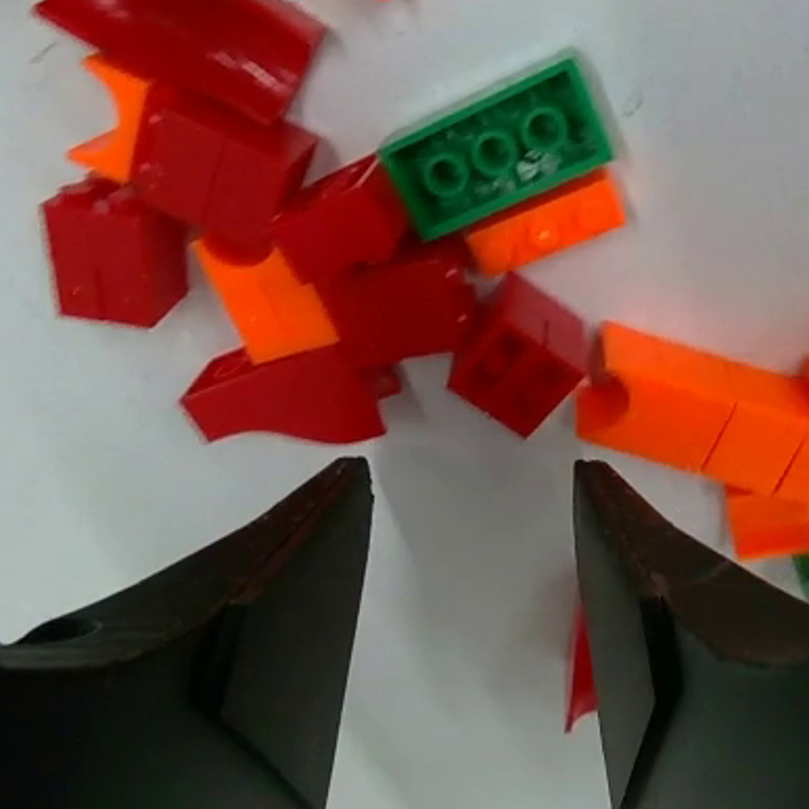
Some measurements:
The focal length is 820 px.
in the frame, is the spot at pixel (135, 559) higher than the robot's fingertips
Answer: no
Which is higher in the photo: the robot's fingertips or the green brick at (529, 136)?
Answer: the green brick at (529, 136)
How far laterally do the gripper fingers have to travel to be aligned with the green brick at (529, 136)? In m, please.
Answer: right: 0.011 m
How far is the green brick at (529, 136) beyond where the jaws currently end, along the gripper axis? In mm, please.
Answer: 22 mm
